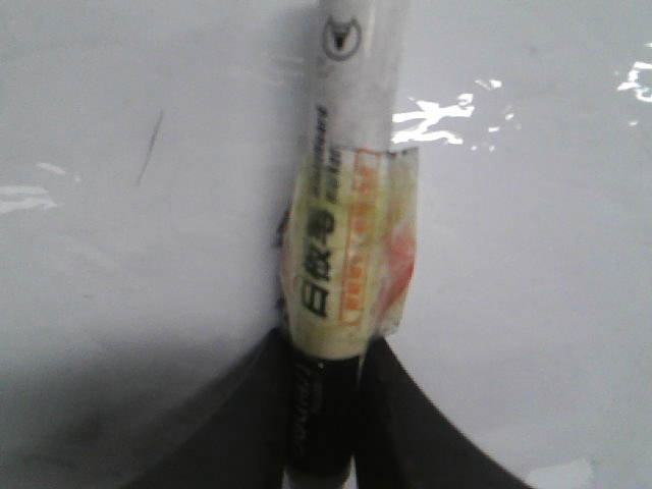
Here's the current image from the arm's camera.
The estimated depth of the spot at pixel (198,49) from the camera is 10.5 centimetres.
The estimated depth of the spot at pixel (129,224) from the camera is 11.1 centimetres.
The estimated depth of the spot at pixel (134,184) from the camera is 10.9 centimetres.
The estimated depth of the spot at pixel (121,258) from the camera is 11.3 centimetres.
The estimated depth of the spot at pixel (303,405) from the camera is 9.5 centimetres.
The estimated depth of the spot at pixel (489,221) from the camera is 12.1 centimetres.
